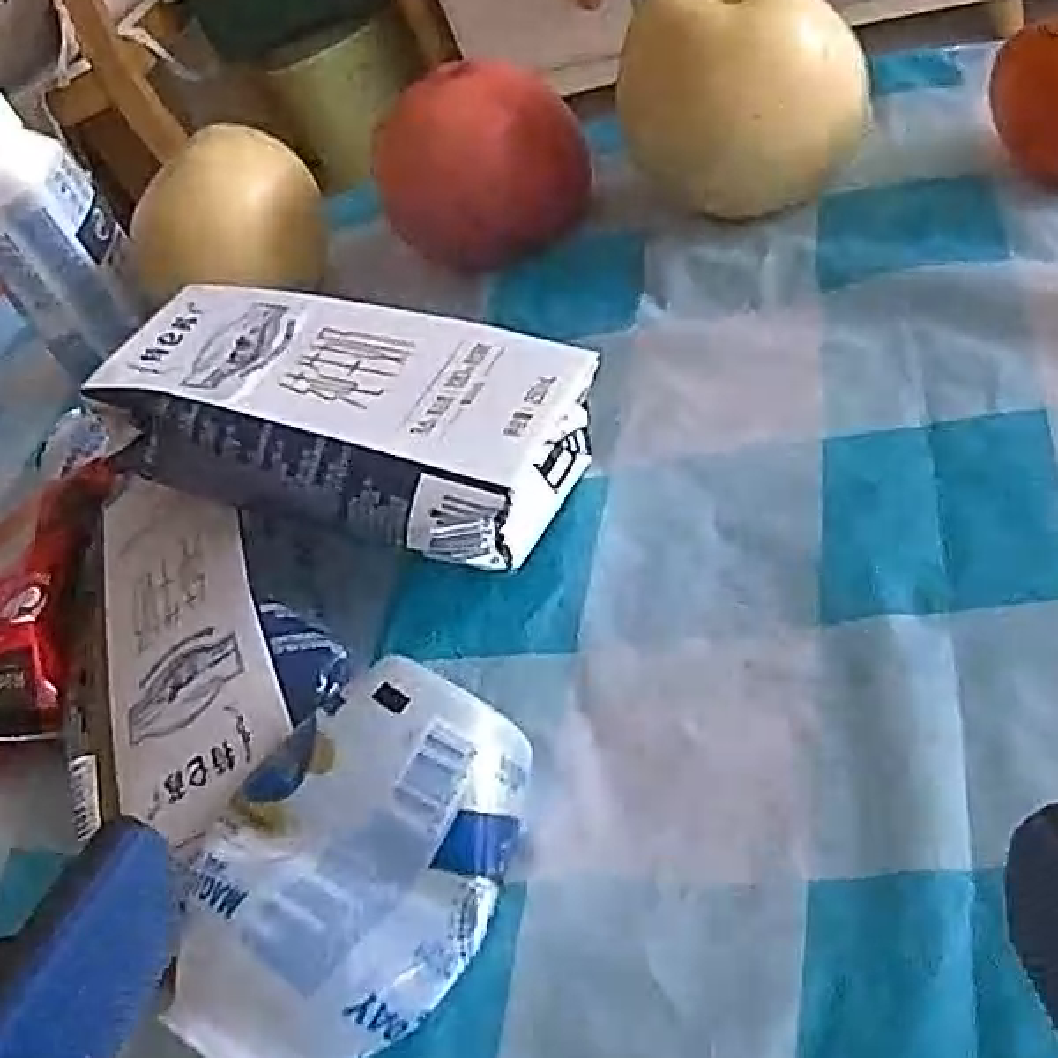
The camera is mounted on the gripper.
If the apple were knocked directly away from the white bottle at <32, 233>, would it slide toward the left or right edge of the picture?
Answer:
Right.
Tracing a straight line with your finger from the white bottle at <32, 233> toward the apple, do you move left or right?
Answer:
Right.
